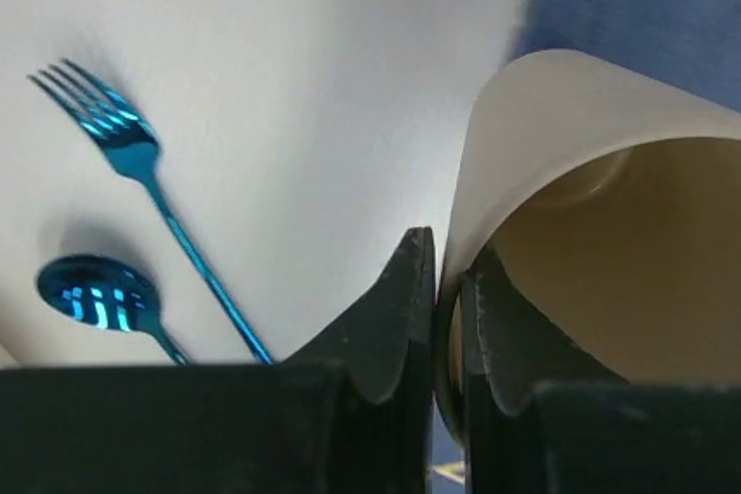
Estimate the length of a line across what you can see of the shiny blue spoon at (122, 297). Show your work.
Real size ≈ 2.7 cm
Edges: (109, 328), (134, 269)
Apparent size = sqrt((134 - 109)^2 + (328 - 269)^2) = 64 px
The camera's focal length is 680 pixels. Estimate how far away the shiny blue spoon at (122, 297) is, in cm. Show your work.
Depth = focal length * real size / apparent size = 680 * 2.7 / 64 = 28.7 cm
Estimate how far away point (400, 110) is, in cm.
28.1
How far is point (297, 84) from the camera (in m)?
0.278
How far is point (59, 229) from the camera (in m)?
0.295
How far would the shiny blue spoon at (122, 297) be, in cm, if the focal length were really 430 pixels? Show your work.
Depth = focal length * real size / apparent size = 430 * 2.7 / 64 = 18.1 cm
